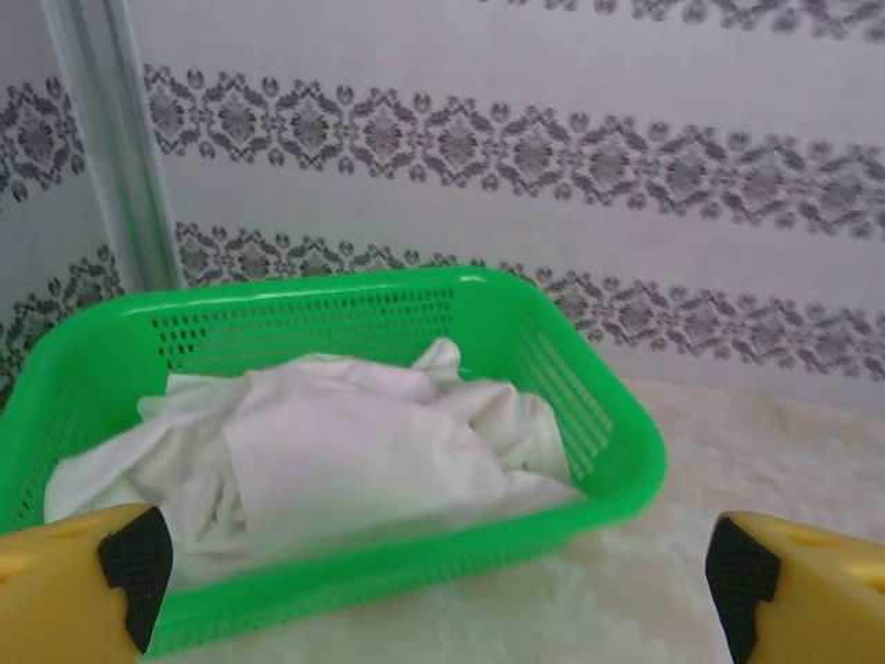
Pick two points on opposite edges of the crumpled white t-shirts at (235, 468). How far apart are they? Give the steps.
Real size ≈ 31.7 cm
Edges: (44, 511), (544, 400)
Size in the image = √((544 - 44)² + (511 - 400)²) = 512 px
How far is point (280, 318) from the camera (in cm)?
44.5
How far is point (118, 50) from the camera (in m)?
0.410
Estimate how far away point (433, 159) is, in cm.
43.9
